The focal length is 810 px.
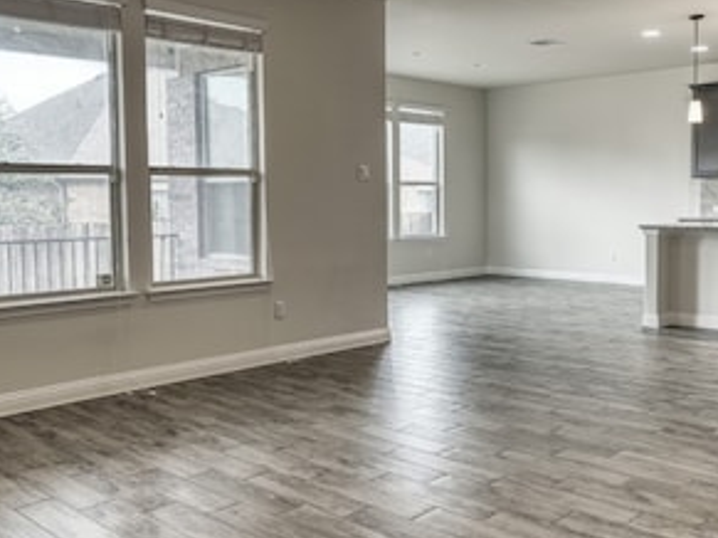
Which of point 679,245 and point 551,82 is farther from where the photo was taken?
point 551,82

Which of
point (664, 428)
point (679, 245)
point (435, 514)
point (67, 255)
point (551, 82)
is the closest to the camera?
point (435, 514)

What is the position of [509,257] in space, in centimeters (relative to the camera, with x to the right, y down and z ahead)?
(221, -16, 1175)

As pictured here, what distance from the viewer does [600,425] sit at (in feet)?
13.5

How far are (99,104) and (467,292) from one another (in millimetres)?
5830

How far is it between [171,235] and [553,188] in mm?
7060

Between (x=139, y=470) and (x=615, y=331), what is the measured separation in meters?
4.51

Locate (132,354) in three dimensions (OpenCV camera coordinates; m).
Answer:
(-1.38, 0.52, 5.09)

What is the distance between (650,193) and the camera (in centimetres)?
1012

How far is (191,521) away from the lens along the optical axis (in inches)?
120

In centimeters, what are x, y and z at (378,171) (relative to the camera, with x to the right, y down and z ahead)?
(17, -78, 648)

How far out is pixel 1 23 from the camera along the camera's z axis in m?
4.48

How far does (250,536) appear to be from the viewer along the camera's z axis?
290 centimetres

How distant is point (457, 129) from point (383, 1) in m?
5.14

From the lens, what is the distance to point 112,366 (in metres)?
5.01

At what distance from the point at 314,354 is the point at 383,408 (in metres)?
1.60

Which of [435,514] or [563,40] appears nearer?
[435,514]

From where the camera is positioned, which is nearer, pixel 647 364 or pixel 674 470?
pixel 674 470

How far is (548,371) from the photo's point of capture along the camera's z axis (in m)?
5.38

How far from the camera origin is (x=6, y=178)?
15.0 ft

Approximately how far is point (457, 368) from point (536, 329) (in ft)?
5.89

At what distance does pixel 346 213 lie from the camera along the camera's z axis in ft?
20.7

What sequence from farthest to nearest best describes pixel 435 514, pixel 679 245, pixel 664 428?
pixel 679 245, pixel 664 428, pixel 435 514
